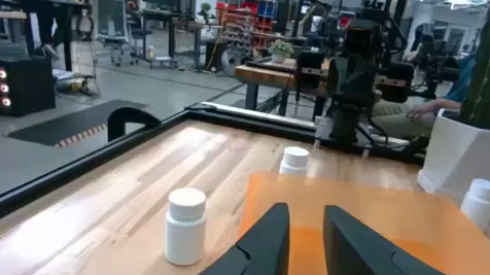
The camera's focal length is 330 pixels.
Q: How far are the tips of the gripper jaws from the bottle at (186, 206)? (Unit: mm) Answer in a sentence.
A: The gap from the gripper tips to the bottle at (186, 206) is around 225 mm.
